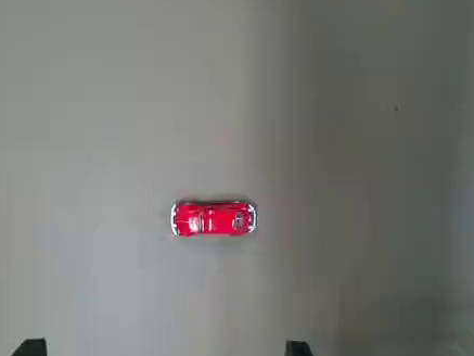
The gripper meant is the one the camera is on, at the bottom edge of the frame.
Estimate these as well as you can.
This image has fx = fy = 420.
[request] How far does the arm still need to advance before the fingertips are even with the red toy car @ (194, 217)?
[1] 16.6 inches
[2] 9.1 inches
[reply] 1
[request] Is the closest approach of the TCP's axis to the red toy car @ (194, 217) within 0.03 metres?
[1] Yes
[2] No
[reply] 1
